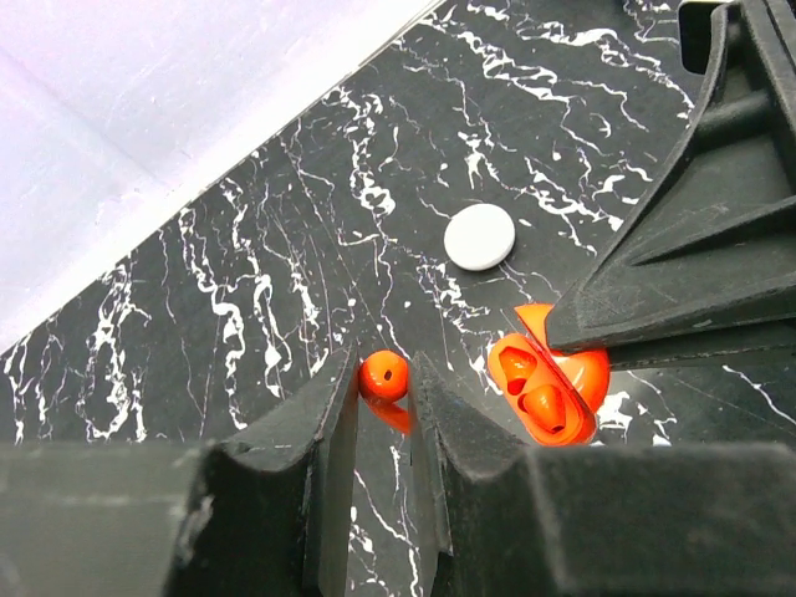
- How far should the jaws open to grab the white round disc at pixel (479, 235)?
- I'd say 5.0 centimeters.
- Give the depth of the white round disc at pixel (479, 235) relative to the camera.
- The depth is 33.8 centimeters.
